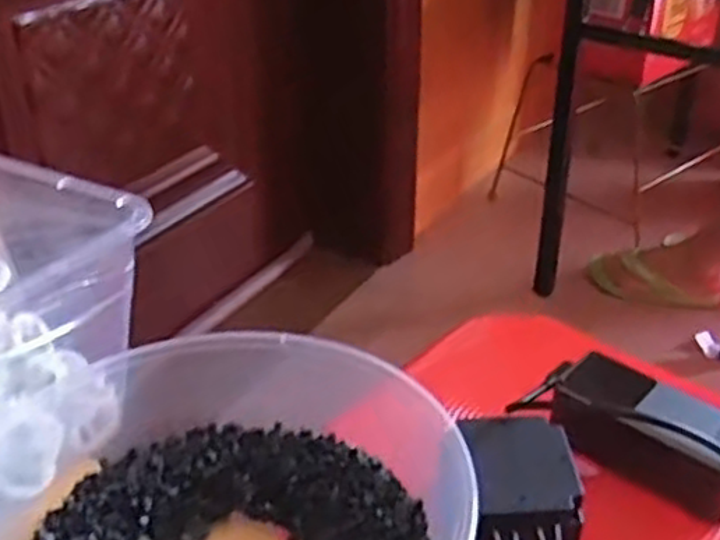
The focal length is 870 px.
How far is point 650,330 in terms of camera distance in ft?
5.21

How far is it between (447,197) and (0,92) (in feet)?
3.23

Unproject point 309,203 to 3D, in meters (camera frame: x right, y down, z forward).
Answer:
(-0.089, -0.128, 1.662)

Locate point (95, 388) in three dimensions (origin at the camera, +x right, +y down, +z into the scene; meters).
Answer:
(-0.155, 0.070, 0.553)

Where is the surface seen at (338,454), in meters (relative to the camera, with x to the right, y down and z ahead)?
(-0.010, 0.106, 0.516)

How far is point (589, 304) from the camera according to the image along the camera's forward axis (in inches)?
63.60

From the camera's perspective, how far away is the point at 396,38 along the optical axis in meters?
1.50

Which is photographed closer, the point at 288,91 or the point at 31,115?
the point at 31,115

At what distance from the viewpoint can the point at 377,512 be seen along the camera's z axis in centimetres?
48.4

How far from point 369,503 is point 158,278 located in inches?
49.85

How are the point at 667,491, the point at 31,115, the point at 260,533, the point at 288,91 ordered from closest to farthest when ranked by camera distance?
the point at 260,533, the point at 667,491, the point at 31,115, the point at 288,91

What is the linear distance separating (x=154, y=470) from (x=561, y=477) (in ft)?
0.76

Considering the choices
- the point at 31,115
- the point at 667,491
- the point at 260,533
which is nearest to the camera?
the point at 260,533

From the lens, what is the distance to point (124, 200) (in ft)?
1.67

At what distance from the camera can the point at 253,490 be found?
19.87 inches

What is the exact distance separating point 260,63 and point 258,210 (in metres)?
0.28

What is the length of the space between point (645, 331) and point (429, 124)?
0.62 meters

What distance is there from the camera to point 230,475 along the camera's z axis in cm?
50.6

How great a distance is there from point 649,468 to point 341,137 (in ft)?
3.71

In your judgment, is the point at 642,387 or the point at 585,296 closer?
the point at 642,387

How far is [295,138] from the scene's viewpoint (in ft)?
5.27

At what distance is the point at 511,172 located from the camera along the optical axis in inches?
73.34

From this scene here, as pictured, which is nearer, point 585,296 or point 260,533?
point 260,533
